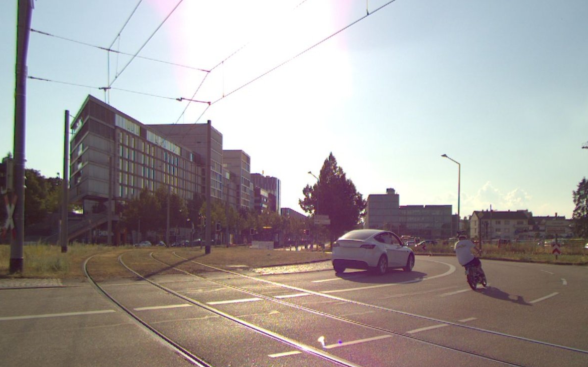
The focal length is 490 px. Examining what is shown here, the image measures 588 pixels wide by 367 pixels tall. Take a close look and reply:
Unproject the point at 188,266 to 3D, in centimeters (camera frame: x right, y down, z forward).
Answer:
(-385, 293, 1801)

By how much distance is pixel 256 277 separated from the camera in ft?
46.6

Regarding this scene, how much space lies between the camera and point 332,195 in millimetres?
75583

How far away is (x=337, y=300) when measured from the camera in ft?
33.1

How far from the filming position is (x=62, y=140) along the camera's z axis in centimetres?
3151

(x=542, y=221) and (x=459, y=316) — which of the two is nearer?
(x=459, y=316)

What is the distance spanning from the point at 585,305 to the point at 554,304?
698mm

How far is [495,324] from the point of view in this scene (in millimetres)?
7852

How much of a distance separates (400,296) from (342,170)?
68.7 m

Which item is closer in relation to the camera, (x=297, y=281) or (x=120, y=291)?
(x=120, y=291)

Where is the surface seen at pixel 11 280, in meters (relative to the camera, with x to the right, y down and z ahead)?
(-6.82, 2.25, 12.01)

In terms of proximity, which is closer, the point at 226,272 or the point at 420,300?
the point at 420,300

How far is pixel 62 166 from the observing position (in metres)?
31.4

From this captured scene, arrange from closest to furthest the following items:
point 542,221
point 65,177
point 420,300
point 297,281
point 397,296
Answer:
1. point 420,300
2. point 397,296
3. point 297,281
4. point 65,177
5. point 542,221

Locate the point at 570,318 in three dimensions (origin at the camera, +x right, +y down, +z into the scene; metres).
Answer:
(4.97, 2.33, 8.59)

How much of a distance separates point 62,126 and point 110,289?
2341cm

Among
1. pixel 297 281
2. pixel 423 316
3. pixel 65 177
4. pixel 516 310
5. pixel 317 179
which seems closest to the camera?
pixel 423 316

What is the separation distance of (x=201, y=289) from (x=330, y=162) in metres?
69.3

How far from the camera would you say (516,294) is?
11656 millimetres

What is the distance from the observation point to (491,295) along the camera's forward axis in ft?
37.5

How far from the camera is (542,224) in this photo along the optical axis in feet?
120

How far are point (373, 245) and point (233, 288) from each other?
6973 mm

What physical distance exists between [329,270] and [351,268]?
1.51 m
